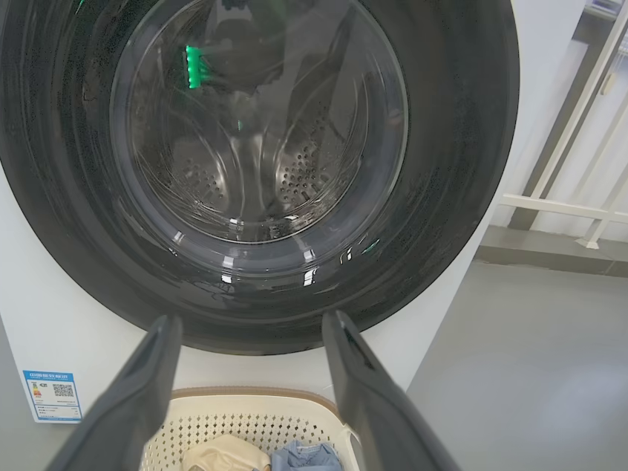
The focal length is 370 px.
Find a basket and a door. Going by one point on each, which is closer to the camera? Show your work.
Basket: at (249, 423), depth: about 49.4 cm
Door: at (457, 186), depth: about 34.2 cm
Depths: 34.2 < 49.4
Closer: door
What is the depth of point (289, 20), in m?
0.313
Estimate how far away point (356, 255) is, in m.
0.400
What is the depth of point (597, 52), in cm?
100.4
